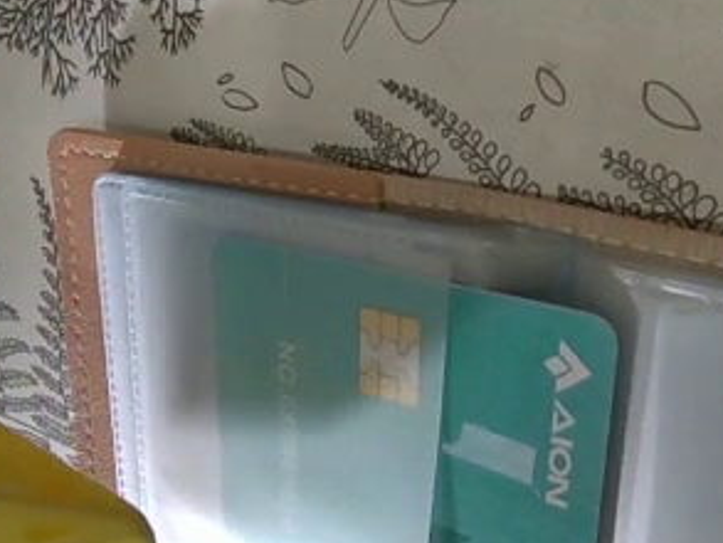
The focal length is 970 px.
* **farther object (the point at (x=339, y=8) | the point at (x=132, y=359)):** the point at (x=132, y=359)
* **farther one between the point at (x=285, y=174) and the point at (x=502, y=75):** the point at (x=285, y=174)
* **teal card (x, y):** (x=524, y=539)
